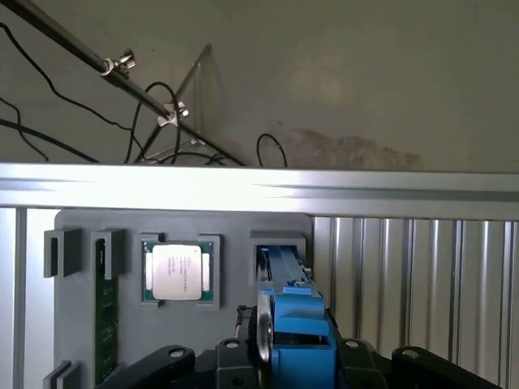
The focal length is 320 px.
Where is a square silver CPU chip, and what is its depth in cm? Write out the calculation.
Position in the image: (177, 262)
Edge pixels: (176, 244), (176, 299)
Span in pixels = 299 − 244 = 55 px
Real span ≈ 4.2 cm
Depth = focal length × real span ÷ span in pixels = 320 × 4.2 ÷ 55 = 24.4 cm
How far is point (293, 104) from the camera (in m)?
1.10
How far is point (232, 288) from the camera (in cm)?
25.2
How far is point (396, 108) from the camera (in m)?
1.10
